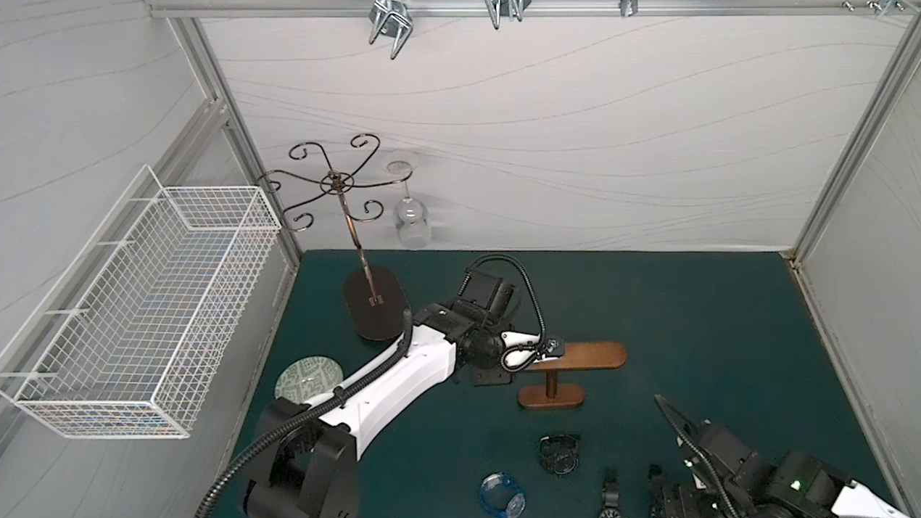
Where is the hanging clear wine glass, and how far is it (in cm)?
(411, 216), 99.6 cm
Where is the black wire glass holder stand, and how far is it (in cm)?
(376, 298), 113.4 cm
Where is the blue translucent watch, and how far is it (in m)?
(499, 493), 0.880 m
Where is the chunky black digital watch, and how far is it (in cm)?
(559, 453), 87.7 cm
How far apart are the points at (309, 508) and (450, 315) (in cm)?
27.9
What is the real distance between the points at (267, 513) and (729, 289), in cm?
101.8
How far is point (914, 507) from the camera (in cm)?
92.3
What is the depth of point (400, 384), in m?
0.545
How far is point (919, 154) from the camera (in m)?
0.914
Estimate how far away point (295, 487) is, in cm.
48.4
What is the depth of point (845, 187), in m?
1.100
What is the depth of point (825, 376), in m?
1.052
